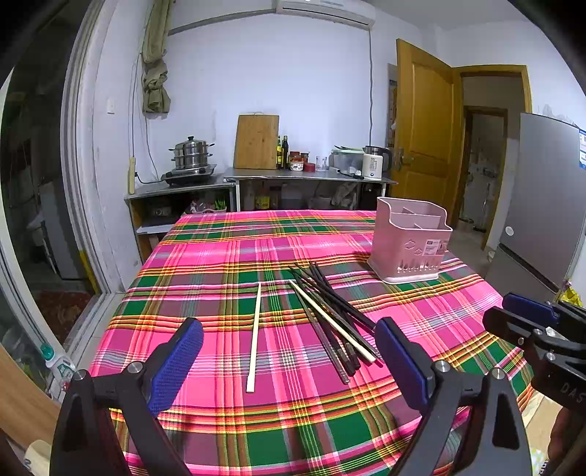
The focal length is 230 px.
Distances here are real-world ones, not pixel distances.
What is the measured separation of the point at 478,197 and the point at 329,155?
120.94 inches

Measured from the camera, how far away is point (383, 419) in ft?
0.576

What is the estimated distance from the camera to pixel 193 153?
49.42 inches

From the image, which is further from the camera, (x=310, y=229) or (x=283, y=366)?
(x=310, y=229)

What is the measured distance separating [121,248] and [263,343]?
1.364 m

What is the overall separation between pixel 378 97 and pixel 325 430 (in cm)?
220.3

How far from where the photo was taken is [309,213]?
29.41 inches

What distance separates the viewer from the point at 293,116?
1.541 meters

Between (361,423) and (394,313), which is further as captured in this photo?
(394,313)

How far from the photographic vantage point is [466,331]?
0.270m

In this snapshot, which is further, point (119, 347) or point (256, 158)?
point (256, 158)

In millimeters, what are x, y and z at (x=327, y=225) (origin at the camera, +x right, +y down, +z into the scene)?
(107, -88, 638)

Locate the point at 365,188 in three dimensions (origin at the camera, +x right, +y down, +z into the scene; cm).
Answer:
(64.5, -58.0, 180.5)

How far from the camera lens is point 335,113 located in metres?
1.566

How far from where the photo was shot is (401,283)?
389mm

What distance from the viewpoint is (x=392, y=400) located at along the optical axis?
0.642 feet

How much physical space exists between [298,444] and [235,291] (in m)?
0.256

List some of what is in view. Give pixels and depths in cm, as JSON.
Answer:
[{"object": "plaid tablecloth", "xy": [205, 264], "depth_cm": 42.8}]
